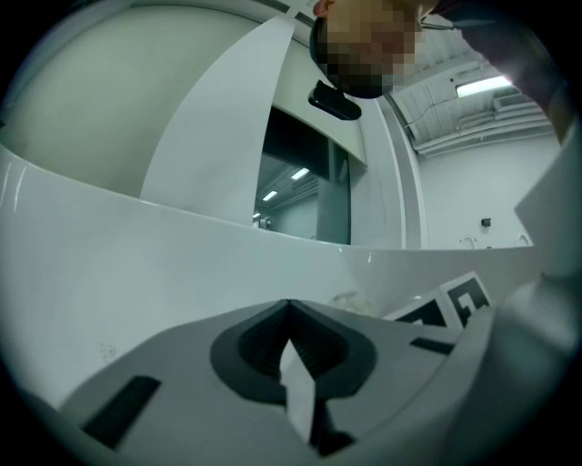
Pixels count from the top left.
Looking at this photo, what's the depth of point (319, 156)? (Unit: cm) Point (319, 156) sits about 109.3 centimeters away.
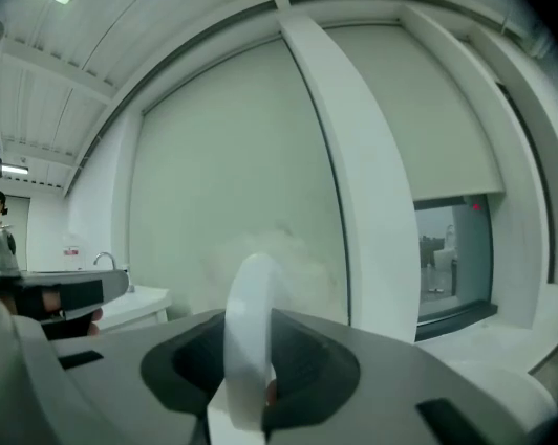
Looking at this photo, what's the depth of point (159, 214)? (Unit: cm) Point (159, 214) sits about 82.6 centimeters away.
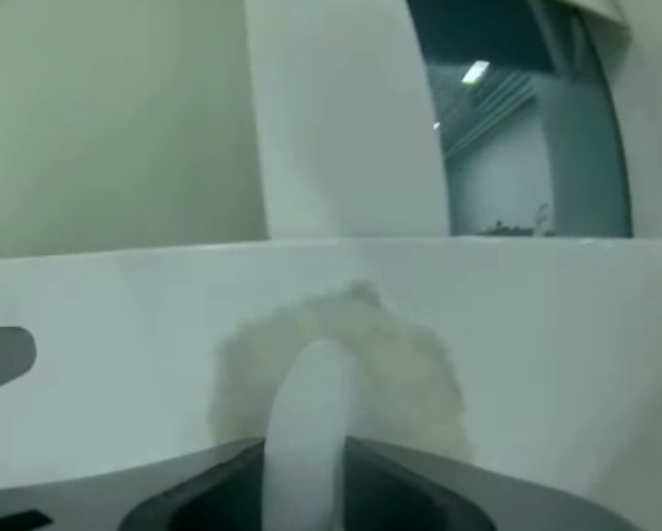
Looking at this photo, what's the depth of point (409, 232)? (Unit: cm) Point (409, 232) sits about 29.9 centimeters away.
